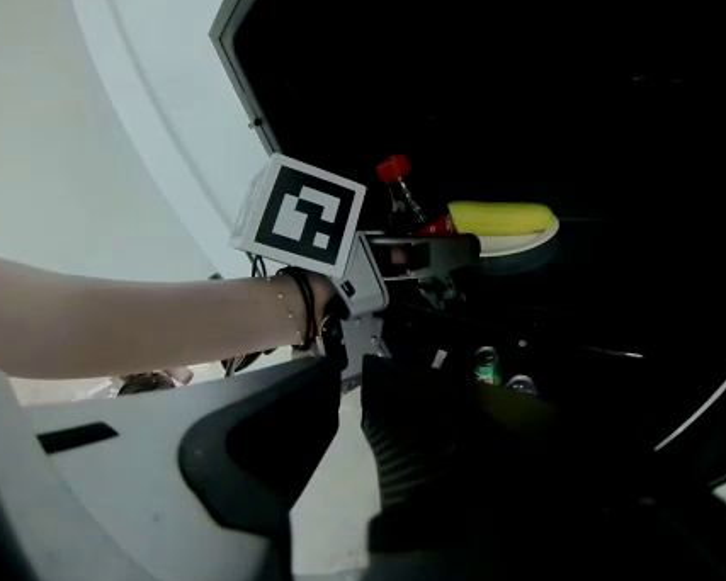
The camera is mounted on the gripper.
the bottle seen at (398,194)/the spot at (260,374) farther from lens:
bottle seen at (398,194)
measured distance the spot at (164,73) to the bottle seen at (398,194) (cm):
66
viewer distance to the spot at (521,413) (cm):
7
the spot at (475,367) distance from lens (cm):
56
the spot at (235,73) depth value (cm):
17
